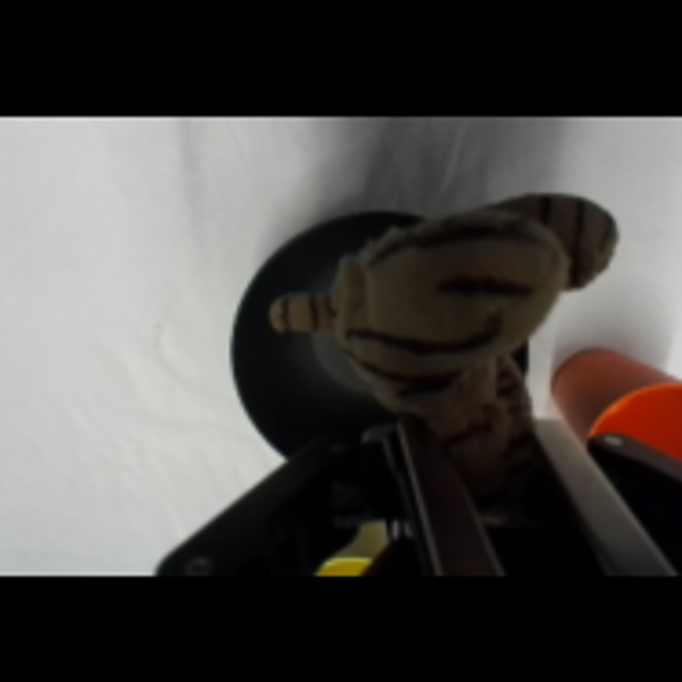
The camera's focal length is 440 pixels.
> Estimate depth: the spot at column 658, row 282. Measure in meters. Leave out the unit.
0.293
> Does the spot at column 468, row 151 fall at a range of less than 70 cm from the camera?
Yes.
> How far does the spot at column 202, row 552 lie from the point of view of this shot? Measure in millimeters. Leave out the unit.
79
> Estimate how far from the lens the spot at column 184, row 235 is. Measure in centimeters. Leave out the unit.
30.5
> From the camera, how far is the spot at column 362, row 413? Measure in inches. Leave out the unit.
12.8
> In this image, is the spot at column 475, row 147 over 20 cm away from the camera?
Yes.
